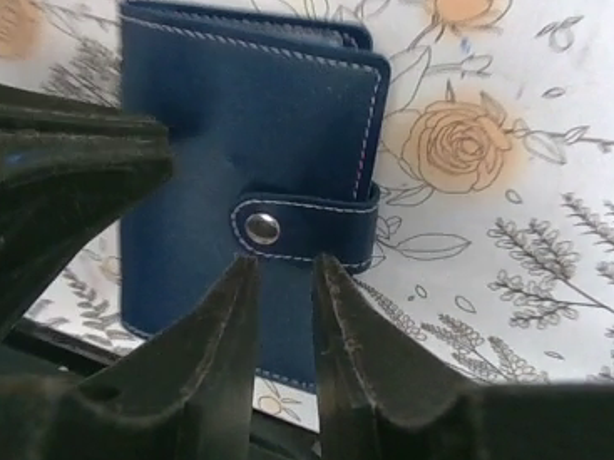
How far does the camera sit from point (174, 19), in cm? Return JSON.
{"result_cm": 16.9}
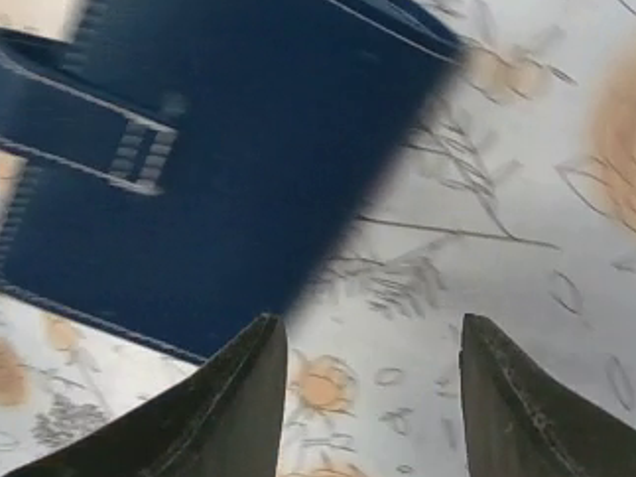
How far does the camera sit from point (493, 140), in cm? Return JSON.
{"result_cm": 17.6}
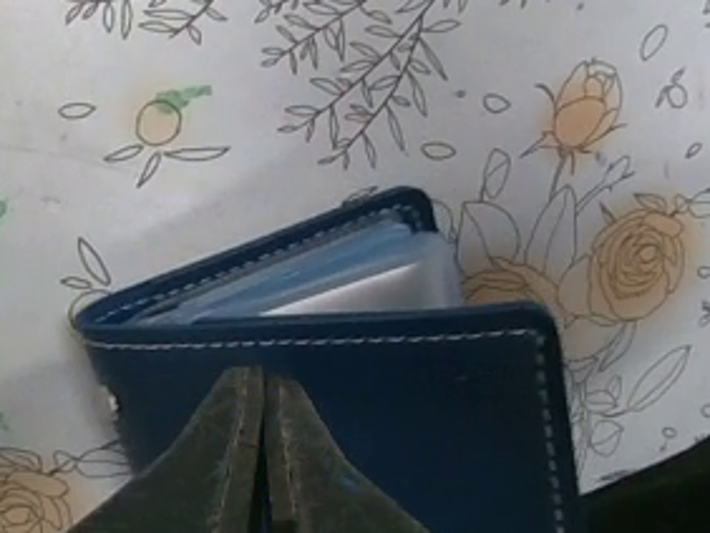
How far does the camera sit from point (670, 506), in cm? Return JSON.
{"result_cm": 16.7}
